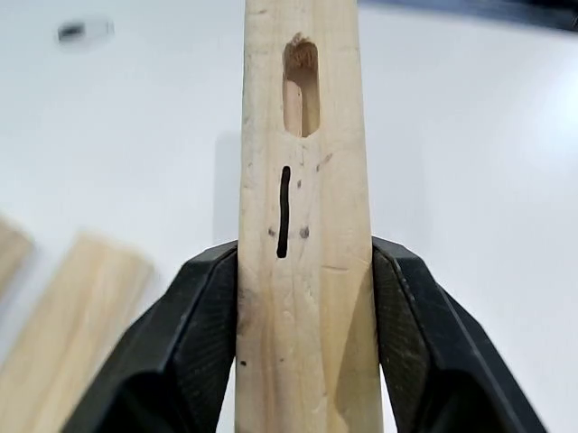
Give an estimate of the distance between the surface at (x=243, y=349) and the surface at (x=333, y=359). Answer in a sentence.
distance from the surface at (x=243, y=349) to the surface at (x=333, y=359) is roughly 26 mm

Please identify which of the surface at (x=261, y=300) and the surface at (x=13, y=274) is nearest the camera. Answer in a sentence.
From the camera's viewpoint, the closer of the surface at (x=261, y=300) and the surface at (x=13, y=274) is the surface at (x=261, y=300).

What's the depth of the surface at (x=265, y=152) in this frame? Answer in a sentence.
The surface at (x=265, y=152) has a depth from the camera of 92 mm.

Say how far the surface at (x=310, y=307) is from the surface at (x=265, y=152). Answer in a sentence.
The direct distance between the surface at (x=310, y=307) and the surface at (x=265, y=152) works out to 52 mm.

What distance is the surface at (x=310, y=307) from the camera at? Answer in a sentence.
Seen from the camera, the surface at (x=310, y=307) lies at a depth of 80 mm.

Taking 60 mm as the threshold, is the surface at (x=243, y=349) beyond it from the camera? Write 1 for yes and 0 for no.
1

How far apart, point to point, are the surface at (x=261, y=300) and the surface at (x=361, y=159)? Answer in a sentence.
A straight line from the surface at (x=261, y=300) to the surface at (x=361, y=159) would be 55 mm long.

